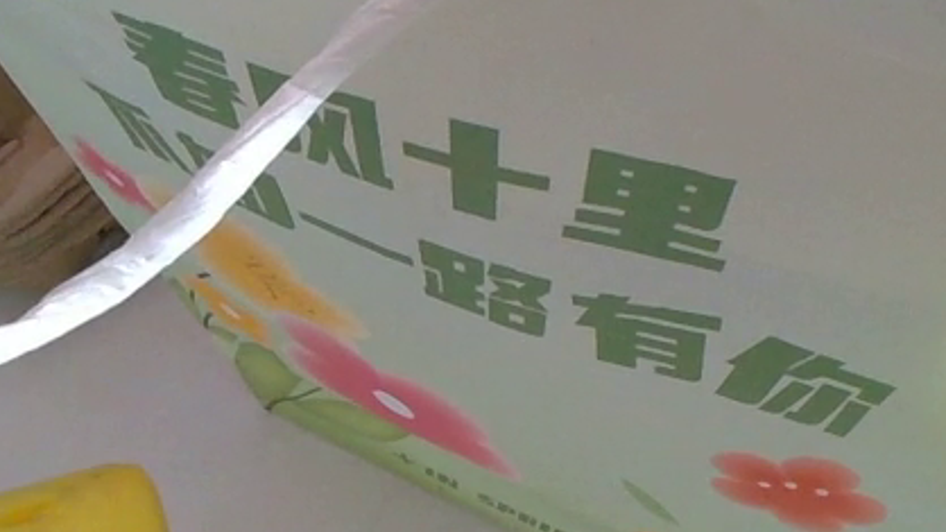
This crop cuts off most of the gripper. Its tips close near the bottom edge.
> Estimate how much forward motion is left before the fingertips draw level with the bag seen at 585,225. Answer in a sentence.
Counting only the direction the gripper points, the bag seen at 585,225 is ahead of the jaw tips by 1.1 in.
